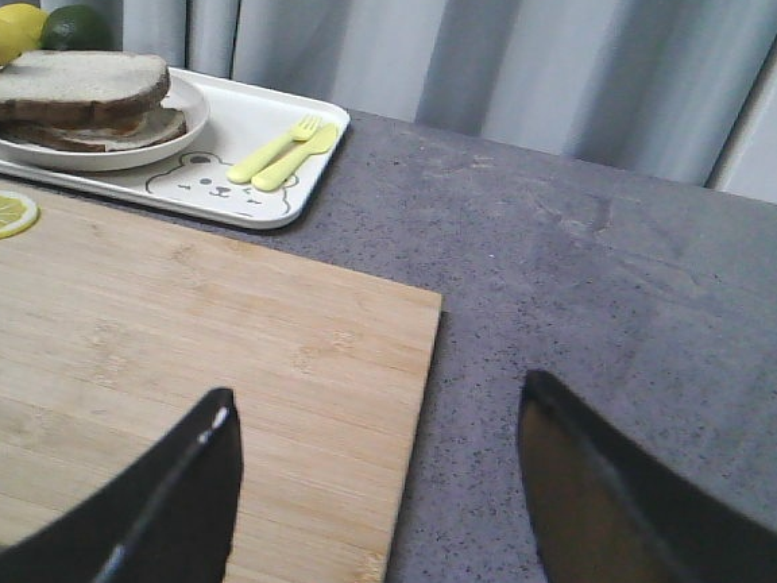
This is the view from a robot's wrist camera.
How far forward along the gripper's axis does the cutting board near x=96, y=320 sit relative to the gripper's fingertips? Approx. 232 mm.
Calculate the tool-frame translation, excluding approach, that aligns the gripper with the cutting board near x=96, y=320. 157 mm to the left, 96 mm down.
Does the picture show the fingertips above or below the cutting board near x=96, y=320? Below.
